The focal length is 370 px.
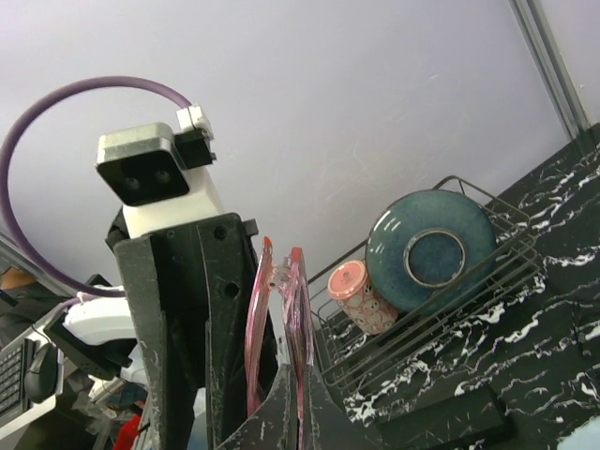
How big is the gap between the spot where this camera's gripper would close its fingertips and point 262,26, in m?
0.535

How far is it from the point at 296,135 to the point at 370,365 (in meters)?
0.637

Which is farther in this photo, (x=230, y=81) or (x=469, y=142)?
(x=469, y=142)

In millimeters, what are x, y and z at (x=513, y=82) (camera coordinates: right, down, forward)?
(371, -259, 643)

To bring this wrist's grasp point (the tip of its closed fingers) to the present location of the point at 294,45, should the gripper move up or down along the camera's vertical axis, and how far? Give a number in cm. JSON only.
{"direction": "up", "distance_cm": 31.4}

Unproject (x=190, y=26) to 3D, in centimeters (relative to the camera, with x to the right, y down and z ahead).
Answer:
(-16.9, -30.3, 54.5)

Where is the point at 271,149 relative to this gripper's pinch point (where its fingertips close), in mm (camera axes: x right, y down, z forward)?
(-56, -161, 507)

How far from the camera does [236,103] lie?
0.615 m

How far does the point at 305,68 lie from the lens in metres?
0.610

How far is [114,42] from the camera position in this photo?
21.50 inches

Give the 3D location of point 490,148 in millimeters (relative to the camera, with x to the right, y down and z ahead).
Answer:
(350, -150, 683)

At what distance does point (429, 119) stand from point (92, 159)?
58.5cm

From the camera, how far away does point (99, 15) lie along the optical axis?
1.726ft

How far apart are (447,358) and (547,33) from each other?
774mm

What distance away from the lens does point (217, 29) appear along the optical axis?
1.816ft

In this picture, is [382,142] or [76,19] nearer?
[76,19]

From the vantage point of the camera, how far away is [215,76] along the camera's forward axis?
1.924 feet

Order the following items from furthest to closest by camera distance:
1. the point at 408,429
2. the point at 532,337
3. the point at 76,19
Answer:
1. the point at 76,19
2. the point at 532,337
3. the point at 408,429

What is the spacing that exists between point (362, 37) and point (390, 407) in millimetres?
661

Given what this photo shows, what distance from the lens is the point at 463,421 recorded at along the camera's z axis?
30 millimetres

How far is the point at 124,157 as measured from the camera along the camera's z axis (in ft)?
0.627

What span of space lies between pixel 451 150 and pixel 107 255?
673mm

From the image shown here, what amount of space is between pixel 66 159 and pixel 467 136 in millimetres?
700

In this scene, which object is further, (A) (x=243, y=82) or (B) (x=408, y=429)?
(A) (x=243, y=82)

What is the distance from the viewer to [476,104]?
2.150ft

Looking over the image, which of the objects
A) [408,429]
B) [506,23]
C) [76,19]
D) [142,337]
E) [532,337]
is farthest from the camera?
[506,23]

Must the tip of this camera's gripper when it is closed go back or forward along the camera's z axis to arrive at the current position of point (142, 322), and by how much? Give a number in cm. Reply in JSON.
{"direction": "forward", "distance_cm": 2.1}
